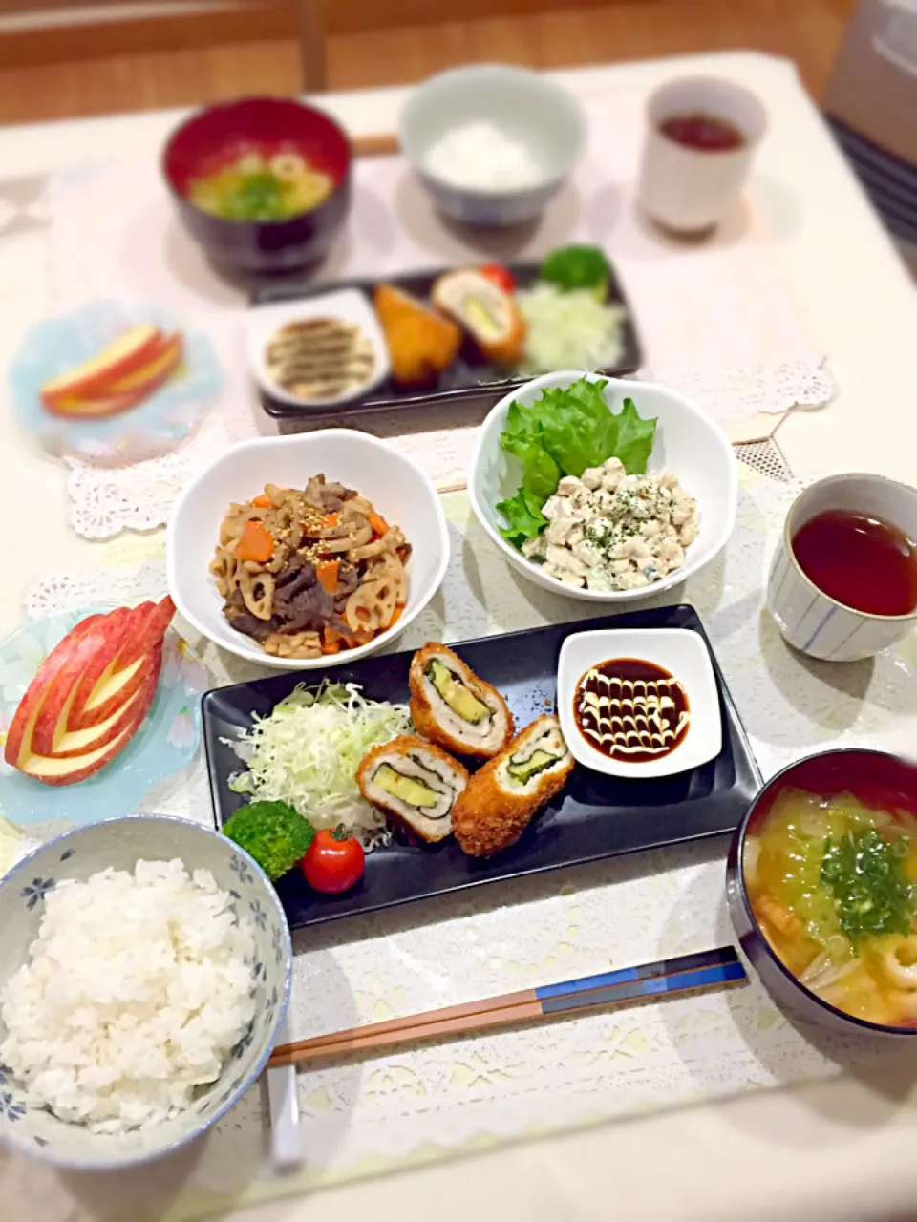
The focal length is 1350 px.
### how far between the plate of fried fish at pixel (453,768) and the black rectangular plate at pixel (555,826)
Answer in cm. Round it. Return JSON.
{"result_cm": 6}

### Would the blue floral plate at pixel (123,426) make it through a 20 centimeters-wide passage? Return JSON.
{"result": true}

### the red lacquer soup bowl at pixel (266,139), width
Answer in cm. Round it. Return JSON.
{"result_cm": 12}

### How much distance separates the camera from the red lacquer soup bowl at pixel (266,139), in cm? Round it. Return JSON.
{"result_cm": 91}

